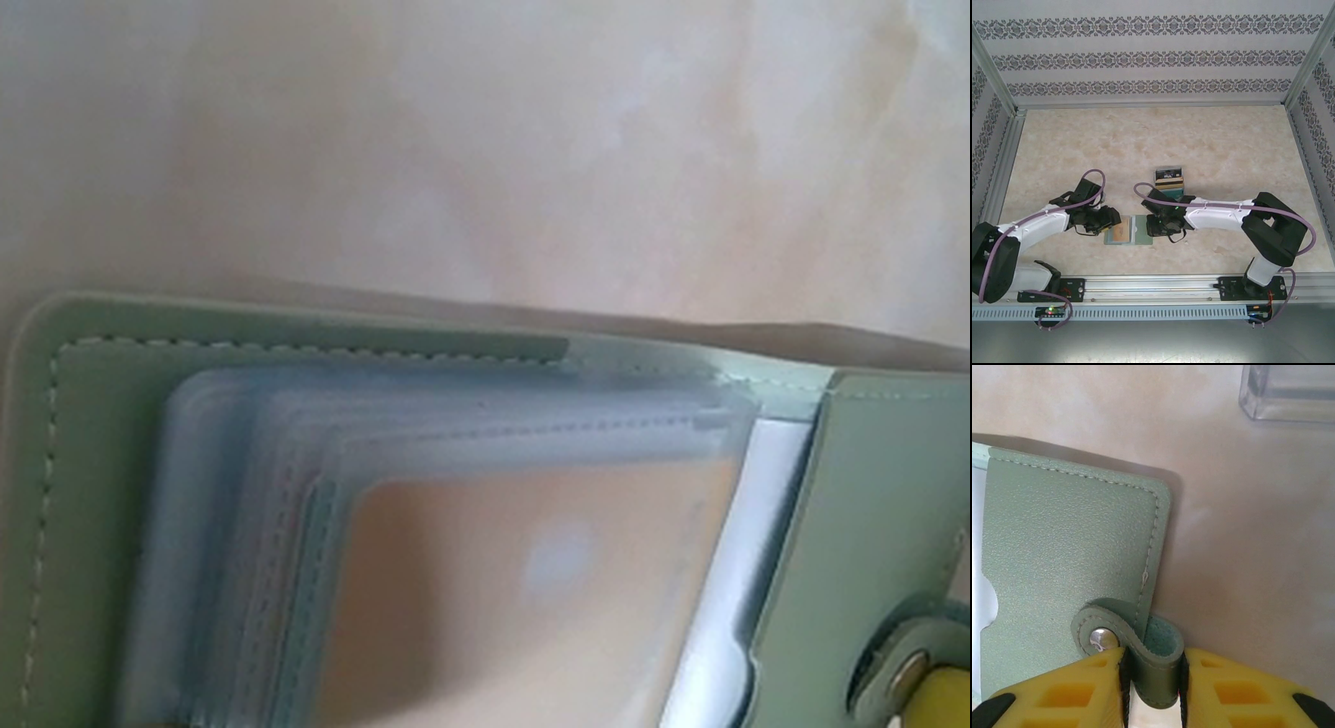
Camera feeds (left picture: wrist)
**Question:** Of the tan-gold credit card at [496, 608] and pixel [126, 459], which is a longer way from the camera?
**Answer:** The tan-gold credit card at [496, 608]

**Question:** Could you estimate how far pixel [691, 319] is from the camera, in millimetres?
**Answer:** 125 millimetres

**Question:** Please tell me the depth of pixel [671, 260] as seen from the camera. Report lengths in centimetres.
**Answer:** 12 centimetres

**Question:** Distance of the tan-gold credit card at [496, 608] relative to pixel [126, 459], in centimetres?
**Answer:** 5 centimetres

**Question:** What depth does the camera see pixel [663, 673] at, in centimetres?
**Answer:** 14 centimetres

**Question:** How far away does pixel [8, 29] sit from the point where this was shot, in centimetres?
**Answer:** 7 centimetres

